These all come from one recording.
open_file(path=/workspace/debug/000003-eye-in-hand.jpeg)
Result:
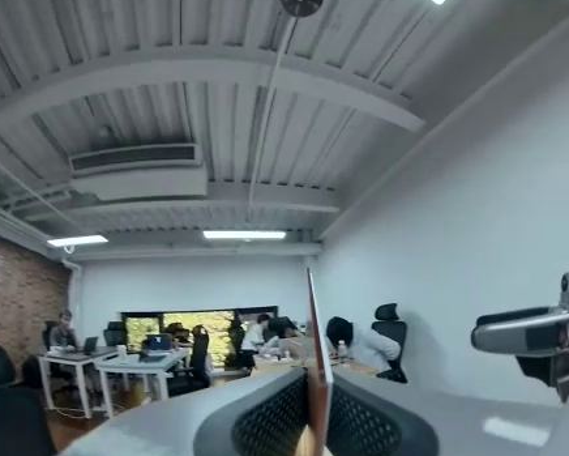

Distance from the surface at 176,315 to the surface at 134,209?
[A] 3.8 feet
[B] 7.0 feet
B
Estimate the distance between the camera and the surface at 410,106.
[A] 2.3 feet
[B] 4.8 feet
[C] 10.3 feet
B
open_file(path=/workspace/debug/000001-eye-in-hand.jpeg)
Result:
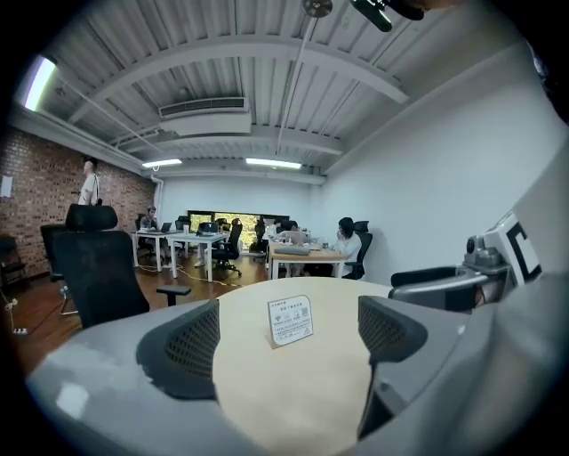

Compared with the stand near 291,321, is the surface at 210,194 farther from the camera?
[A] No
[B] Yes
B
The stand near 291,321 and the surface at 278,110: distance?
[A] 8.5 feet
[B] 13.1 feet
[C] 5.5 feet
A
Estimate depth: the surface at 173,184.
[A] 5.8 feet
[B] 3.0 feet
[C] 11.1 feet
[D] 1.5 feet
C
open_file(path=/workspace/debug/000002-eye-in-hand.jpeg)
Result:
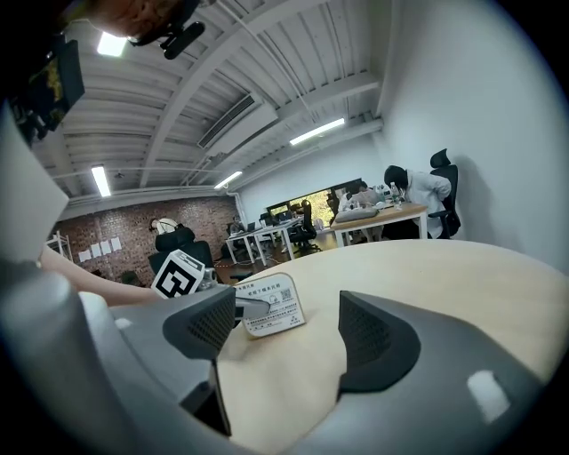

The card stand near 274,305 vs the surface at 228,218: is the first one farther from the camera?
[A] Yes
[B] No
B
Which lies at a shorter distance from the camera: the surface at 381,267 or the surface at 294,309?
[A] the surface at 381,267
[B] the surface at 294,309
B
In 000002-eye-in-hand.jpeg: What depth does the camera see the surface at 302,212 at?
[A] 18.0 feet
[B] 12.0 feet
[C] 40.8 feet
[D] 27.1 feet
B
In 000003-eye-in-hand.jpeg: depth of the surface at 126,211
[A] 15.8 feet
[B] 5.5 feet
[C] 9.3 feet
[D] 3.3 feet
C
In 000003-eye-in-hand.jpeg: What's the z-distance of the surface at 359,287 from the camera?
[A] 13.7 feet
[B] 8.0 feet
B
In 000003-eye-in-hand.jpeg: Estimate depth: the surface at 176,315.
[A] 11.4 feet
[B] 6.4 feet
A
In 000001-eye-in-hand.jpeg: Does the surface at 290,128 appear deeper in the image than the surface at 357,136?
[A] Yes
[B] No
A
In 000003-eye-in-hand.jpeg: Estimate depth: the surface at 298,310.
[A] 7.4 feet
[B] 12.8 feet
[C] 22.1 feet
B
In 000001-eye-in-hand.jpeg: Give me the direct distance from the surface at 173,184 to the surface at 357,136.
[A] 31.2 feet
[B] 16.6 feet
B
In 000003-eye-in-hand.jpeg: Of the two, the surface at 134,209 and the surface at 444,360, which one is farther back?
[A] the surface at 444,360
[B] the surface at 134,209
B
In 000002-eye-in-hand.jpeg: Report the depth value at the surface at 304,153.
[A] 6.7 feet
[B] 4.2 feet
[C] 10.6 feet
C
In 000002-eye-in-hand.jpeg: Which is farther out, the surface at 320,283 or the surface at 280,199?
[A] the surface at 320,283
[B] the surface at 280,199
B
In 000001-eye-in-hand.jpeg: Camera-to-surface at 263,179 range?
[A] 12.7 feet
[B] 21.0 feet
A
